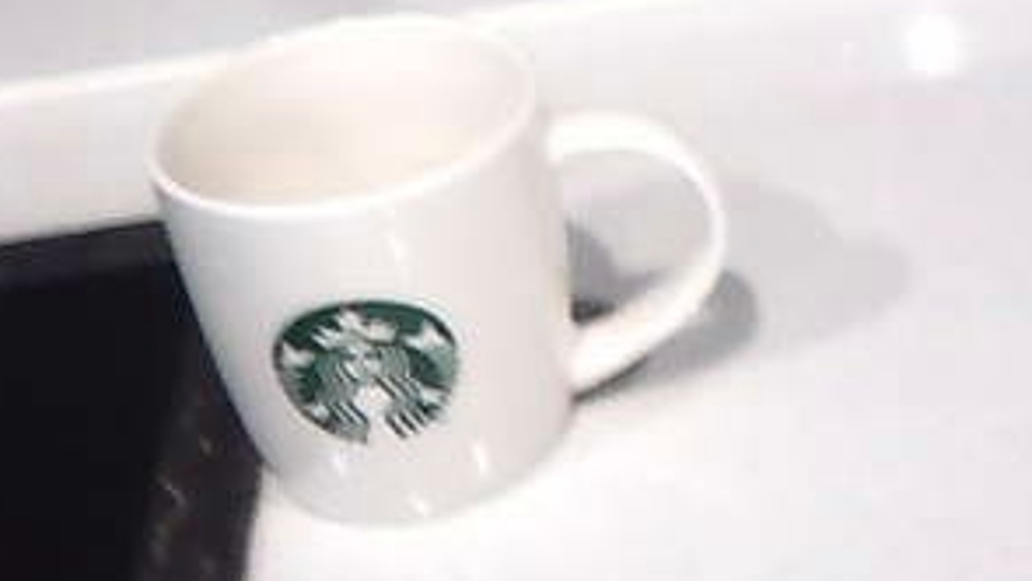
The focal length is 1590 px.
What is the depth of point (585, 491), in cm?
36.7
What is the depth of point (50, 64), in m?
0.577
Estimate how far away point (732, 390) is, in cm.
39.1
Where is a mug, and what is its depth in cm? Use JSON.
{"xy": [330, 341], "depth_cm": 33.0}
